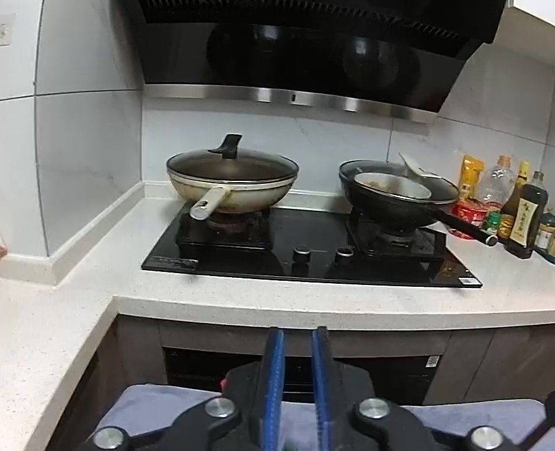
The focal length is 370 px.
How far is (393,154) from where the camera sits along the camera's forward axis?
1.132 metres

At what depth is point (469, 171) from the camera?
43.87 inches

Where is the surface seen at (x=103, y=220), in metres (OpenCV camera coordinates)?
(-0.432, -0.016, 0.834)

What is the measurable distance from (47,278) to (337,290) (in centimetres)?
57.6

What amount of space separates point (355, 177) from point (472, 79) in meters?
0.606

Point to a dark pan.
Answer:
(394, 194)

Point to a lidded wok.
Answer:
(233,177)

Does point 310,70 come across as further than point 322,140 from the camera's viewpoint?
No

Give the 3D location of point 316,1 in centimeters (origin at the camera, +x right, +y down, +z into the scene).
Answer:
(7.9, -50.1, 70.4)

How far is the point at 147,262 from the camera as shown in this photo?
0.730 m

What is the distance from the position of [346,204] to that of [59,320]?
0.893m

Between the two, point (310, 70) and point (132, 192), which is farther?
point (132, 192)

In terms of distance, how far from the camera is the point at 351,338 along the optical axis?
67.0 centimetres

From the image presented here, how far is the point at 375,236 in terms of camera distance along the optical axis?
2.999 feet

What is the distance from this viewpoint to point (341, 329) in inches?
25.57

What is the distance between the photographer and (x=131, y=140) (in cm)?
101.1

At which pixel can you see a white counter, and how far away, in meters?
(358,296), 0.695 meters

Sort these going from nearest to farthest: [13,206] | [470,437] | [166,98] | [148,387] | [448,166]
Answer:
[470,437], [148,387], [13,206], [166,98], [448,166]

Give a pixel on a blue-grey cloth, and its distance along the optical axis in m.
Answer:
(156, 403), 0.469 m

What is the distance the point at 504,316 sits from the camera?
2.161 feet

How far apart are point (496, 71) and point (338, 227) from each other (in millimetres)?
799
